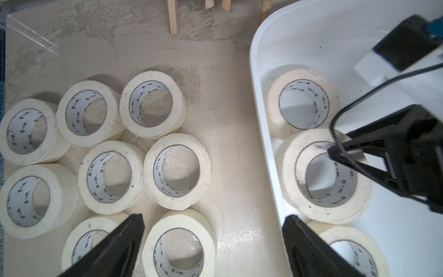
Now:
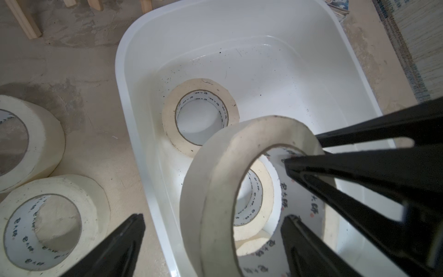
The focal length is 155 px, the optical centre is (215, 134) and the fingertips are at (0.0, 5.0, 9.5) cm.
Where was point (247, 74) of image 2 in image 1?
[349, 69]
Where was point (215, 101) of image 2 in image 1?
[314, 92]
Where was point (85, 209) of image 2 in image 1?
[203, 161]
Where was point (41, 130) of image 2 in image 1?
[180, 98]
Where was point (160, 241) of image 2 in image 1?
[275, 192]
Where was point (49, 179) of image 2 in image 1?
[182, 134]
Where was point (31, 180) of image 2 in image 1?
[170, 133]
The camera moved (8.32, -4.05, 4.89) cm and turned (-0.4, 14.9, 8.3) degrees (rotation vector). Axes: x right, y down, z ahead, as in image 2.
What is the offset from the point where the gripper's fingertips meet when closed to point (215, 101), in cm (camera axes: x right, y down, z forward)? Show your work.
Match in image 1: (314, 92)
Lens distortion: small
Corrected for the turn = (314, 92) rotated by (0.4, -14.9, -8.3) degrees = (259, 86)
Disparity in x = 259 − 215 = 44 px
Pixels from centre = 259 − 215 = 44 px
Depth = (focal length × move right − pixels from centre × move ahead) ÷ disparity = (155 × 8.32 − 44 × 4.89) ÷ 44 = (1289.6 − 215.16) ÷ 44 = 1074.44 ÷ 44 = 24.4 cm
Right of the camera ≈ 0.1 cm
Down from the camera ≈ -4.9 cm
Offset = (right, down, depth) − fingertips = (0.1, -4.9, 24.4) − (0.0, 5.0, 9.5) = (0.1, -9.9, 14.9) cm
Would closing now pinch that exact spot? no
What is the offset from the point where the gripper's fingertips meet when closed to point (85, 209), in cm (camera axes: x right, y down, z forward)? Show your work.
Match in image 1: (203, 161)
Lens distortion: small
Corrected for the turn = (203, 161) rotated by (0.4, -14.9, -8.3) degrees = (165, 166)
Disparity in x = 165 − 85 = 80 px
Pixels from centre = 165 − 215 = -50 px
Depth = (focal length × move right − pixels from centre × move ahead) ÷ disparity = (155 × 8.32 − (-50) × 4.89) ÷ 80 = (1289.6 − (-244.5)) ÷ 80 = 1534.1 ÷ 80 = 19.2 cm
Right of the camera ≈ -16.1 cm
Down from the camera ≈ 8.6 cm
Offset = (right, down, depth) − fingertips = (-16.1, 8.6, 19.2) − (0.0, 5.0, 9.5) = (-16.1, 3.6, 9.7) cm
Would closing now pinch that exact spot? no
